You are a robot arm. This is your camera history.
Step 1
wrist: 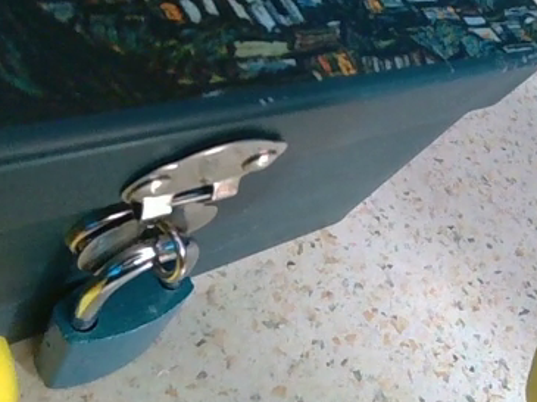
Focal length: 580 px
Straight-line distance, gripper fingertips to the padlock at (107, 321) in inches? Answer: 1.1 inches
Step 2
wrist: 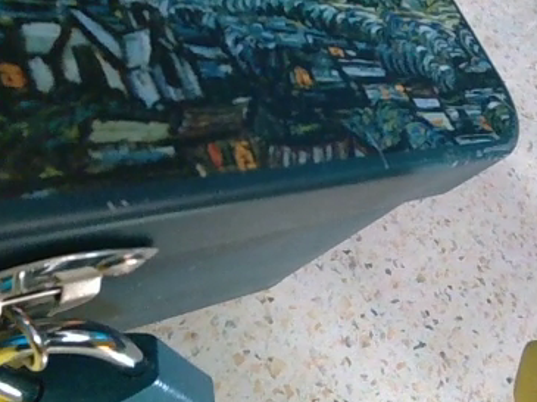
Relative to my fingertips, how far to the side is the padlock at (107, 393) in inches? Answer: 0.9 inches left
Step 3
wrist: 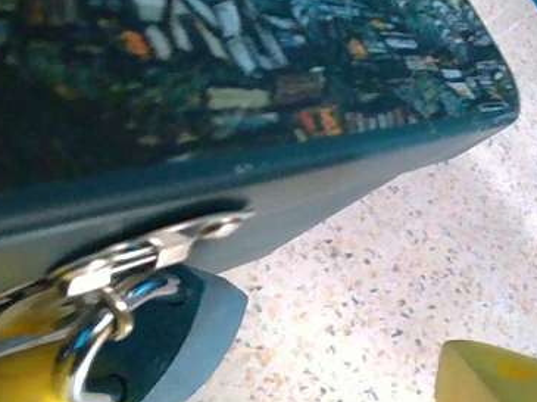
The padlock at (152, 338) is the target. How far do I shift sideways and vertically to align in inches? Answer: 0.7 inches left, 0.5 inches up
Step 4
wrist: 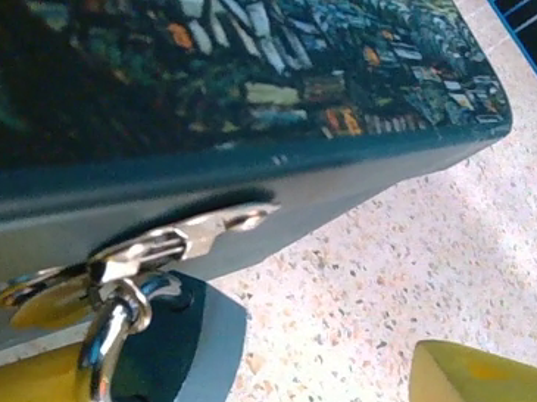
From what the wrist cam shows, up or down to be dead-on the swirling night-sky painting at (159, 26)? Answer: up
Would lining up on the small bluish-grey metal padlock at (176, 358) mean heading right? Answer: no
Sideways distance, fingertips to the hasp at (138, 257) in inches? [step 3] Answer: 0.5 inches left
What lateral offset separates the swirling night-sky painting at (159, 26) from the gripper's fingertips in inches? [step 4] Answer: 0.4 inches left
